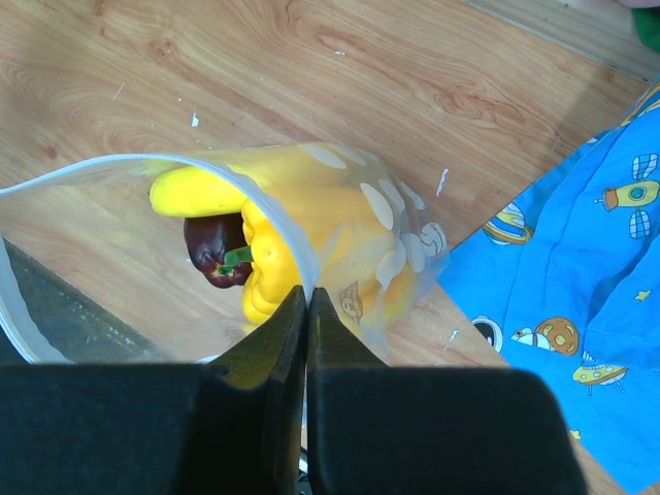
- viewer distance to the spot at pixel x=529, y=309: 353 mm
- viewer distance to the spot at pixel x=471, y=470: 29 mm
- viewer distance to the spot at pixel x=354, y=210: 211 mm
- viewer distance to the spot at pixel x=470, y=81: 362 mm
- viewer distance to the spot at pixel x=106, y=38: 421 mm
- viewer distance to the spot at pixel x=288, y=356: 85 mm
